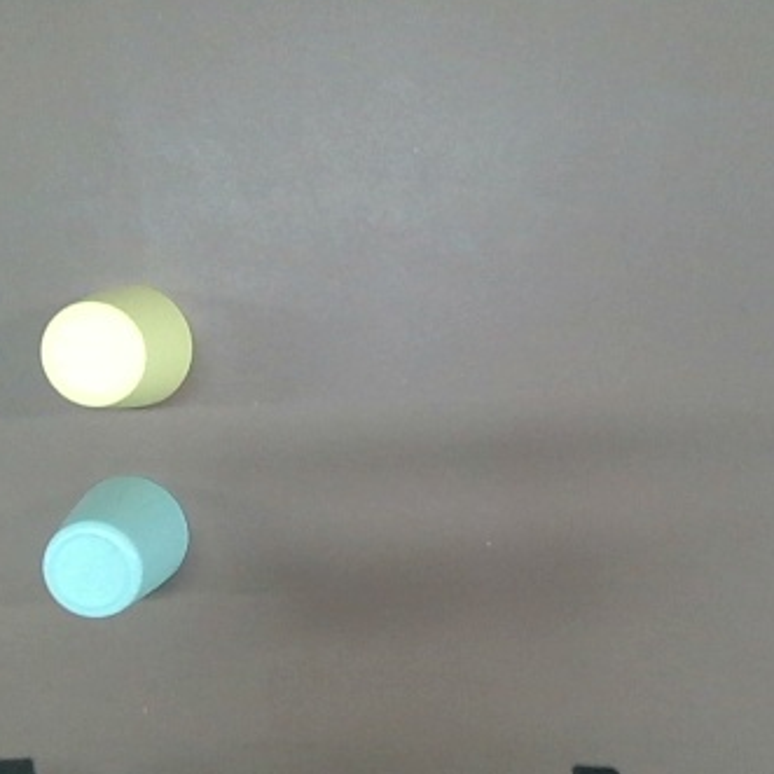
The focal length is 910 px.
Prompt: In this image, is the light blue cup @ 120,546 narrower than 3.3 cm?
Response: No

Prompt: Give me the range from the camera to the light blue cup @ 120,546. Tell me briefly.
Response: The camera is 49.8 cm from the light blue cup @ 120,546.

